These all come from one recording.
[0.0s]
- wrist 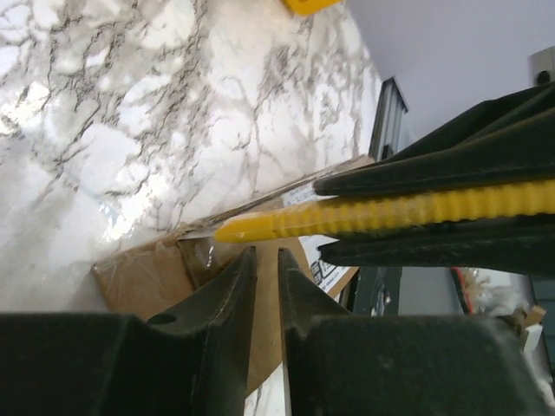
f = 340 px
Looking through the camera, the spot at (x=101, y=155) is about 18.2cm away.
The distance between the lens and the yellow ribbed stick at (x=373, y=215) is 9.2cm.
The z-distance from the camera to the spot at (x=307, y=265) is 18.9cm.
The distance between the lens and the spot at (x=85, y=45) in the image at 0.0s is 18.7cm.
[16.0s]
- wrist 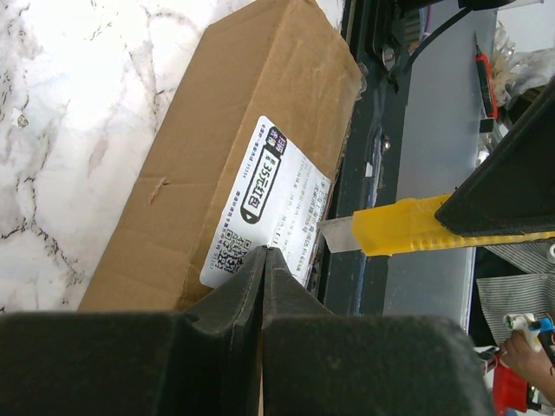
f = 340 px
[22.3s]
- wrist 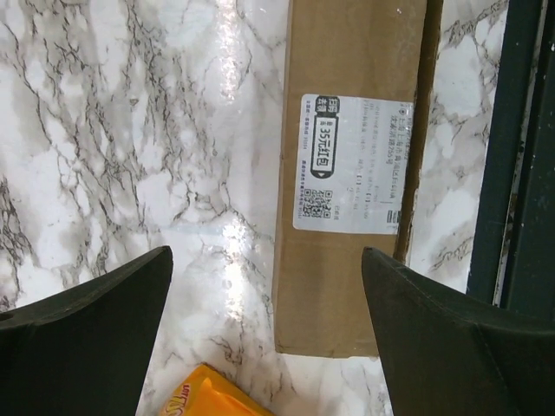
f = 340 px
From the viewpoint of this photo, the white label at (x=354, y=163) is 19.2cm away.
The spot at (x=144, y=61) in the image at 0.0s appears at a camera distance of 21.7cm.
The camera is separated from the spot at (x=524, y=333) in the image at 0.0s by 162.1cm.
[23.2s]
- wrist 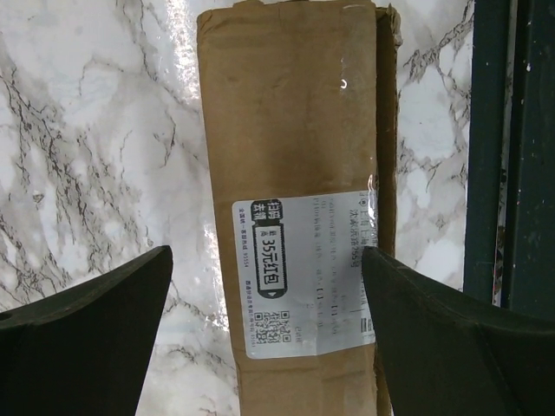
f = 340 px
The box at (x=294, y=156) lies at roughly 14.0cm from the camera.
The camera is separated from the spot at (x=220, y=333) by 23.5cm.
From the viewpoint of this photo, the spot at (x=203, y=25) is 12.6cm away.
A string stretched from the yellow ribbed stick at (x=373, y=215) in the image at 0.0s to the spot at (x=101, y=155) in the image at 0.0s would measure 15.5cm.
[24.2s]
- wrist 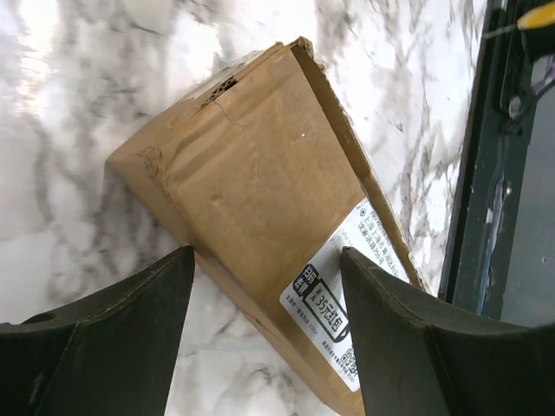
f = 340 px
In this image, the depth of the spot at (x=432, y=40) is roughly 30.2cm.
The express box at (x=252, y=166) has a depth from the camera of 12.1cm.
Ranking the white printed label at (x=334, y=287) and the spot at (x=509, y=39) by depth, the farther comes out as the spot at (x=509, y=39).
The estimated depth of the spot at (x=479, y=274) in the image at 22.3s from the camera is 28.9cm.
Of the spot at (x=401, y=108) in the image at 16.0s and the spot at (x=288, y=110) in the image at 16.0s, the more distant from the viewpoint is the spot at (x=401, y=108) in the image at 16.0s.
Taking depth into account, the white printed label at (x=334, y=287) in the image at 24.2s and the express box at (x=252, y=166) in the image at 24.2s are 6.7cm apart.
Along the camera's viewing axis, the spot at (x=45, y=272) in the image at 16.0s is 15.1cm out.
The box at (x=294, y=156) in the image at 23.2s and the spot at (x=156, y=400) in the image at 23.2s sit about 21.0cm from each other.
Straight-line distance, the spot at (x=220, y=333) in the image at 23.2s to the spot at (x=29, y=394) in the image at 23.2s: 17.5cm.
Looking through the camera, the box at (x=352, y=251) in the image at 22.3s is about 20.0cm away.
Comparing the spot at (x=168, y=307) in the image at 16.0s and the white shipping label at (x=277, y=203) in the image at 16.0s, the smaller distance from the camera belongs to the spot at (x=168, y=307) in the image at 16.0s.
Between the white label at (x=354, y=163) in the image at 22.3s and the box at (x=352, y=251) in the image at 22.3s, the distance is 5.2cm.
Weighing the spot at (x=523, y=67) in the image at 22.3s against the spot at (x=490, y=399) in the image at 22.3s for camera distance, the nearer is the spot at (x=490, y=399) in the image at 22.3s.
